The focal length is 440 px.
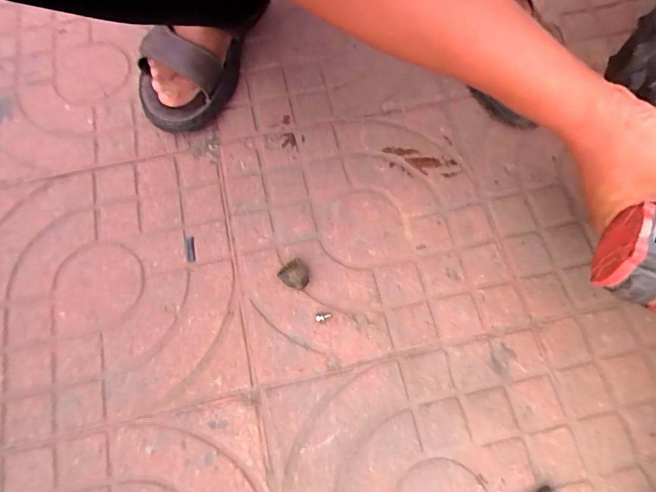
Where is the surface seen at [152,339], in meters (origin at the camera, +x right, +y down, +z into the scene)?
(-0.187, 0.099, 0.472)

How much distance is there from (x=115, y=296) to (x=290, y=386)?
218 mm

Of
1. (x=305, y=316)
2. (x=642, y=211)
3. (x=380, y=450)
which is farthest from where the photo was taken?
(x=305, y=316)

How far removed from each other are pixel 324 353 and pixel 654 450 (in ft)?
1.085

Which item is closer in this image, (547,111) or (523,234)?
(547,111)

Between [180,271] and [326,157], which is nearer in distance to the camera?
[180,271]

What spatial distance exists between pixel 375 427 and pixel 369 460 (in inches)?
1.19

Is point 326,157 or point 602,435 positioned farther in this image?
point 326,157

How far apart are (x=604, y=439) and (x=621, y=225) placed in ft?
0.821

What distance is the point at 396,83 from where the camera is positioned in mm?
583

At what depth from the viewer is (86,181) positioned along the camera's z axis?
0.547 m

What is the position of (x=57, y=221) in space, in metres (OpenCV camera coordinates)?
(-0.328, -0.029, 0.536)

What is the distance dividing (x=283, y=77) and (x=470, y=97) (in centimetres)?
24.8

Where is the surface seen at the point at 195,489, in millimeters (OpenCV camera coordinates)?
(-125, 230, 418)

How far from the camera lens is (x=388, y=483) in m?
0.418

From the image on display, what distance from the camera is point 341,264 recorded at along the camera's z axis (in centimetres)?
49.6

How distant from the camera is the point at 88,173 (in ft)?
1.799

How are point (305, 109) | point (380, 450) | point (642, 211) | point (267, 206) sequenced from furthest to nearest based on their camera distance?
point (305, 109) → point (267, 206) → point (380, 450) → point (642, 211)

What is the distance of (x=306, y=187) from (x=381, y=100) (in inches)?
6.30

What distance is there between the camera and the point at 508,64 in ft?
0.976

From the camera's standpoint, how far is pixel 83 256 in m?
0.505

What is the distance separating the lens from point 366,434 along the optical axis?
0.435 metres

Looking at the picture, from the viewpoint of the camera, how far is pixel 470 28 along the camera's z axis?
11.50 inches
